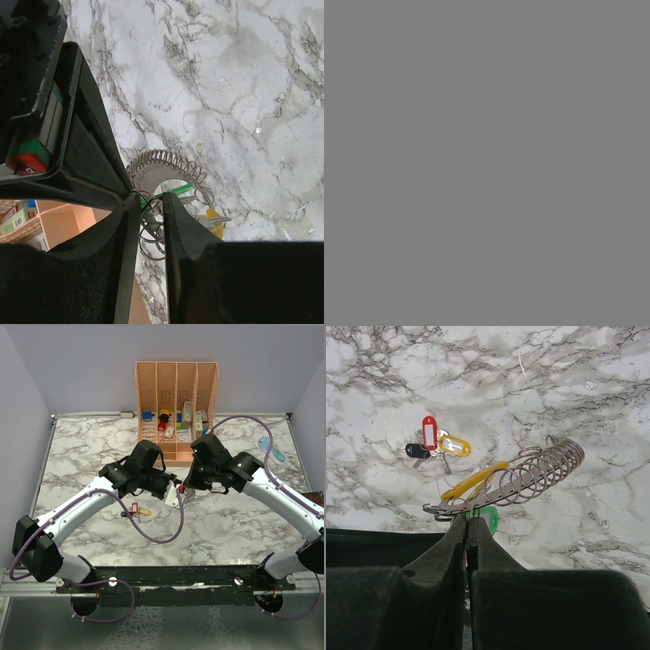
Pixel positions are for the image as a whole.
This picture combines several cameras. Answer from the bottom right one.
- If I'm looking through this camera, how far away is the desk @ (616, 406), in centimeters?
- 28.1 centimeters
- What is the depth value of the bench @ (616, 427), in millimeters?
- 288 millimeters
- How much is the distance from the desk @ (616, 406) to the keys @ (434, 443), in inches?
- 9.4 inches
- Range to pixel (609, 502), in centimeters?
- 31.7 centimeters
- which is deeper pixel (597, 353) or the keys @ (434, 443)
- the keys @ (434, 443)
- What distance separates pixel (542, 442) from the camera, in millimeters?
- 328 millimeters
